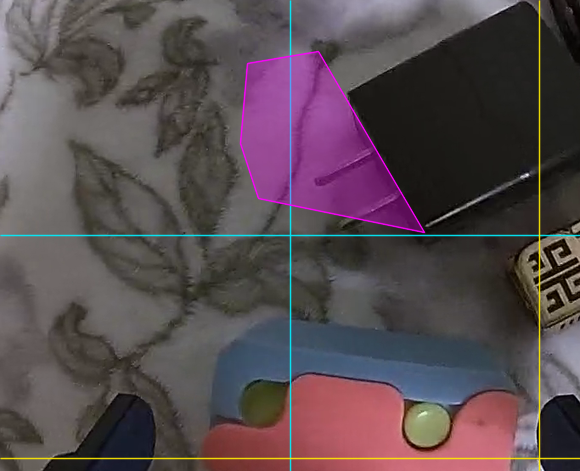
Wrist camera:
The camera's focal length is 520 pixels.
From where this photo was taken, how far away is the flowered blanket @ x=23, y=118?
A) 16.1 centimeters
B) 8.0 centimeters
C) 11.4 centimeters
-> A
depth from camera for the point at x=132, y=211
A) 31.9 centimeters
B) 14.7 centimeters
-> B
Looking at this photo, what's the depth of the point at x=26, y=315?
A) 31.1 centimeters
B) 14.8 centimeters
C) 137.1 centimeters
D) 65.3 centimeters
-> B
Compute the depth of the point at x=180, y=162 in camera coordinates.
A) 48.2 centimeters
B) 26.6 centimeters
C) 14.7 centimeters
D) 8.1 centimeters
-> C
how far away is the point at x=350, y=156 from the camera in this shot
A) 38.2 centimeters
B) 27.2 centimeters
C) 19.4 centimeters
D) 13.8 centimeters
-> D
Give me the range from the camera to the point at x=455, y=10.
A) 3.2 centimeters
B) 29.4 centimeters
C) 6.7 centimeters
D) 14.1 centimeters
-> D
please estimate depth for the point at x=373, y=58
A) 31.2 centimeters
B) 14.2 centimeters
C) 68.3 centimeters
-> B
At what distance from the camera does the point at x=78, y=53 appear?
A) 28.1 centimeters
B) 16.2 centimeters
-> B
